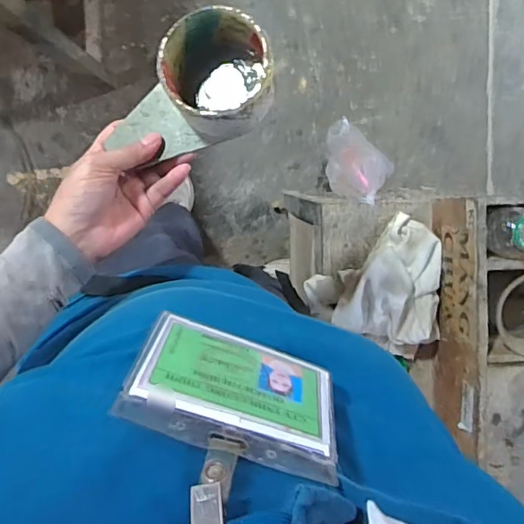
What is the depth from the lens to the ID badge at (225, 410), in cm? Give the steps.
Edge pixels: (114, 403), (338, 482)
Physical size parallel to the image plane ≈ 11.4 cm
Apparent size = sqrt((338 - 114)^2 + (482 - 403)^2) = 238 px
Focal length ≈ 510 px
Depth = focal length * physical size / apparent size = 510 * 11.4 / 238 = 24.4 cm
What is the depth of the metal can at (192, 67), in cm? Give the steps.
Edge pixels: (212, 5), (212, 143)
Physical size parallel to the image plane ≈ 10.4 cm
Apparent size = 143 - 5 = 138 px
Depth = focal length * physical size / apparent size = 510 * 10.4 / 138 = 38.4 cm
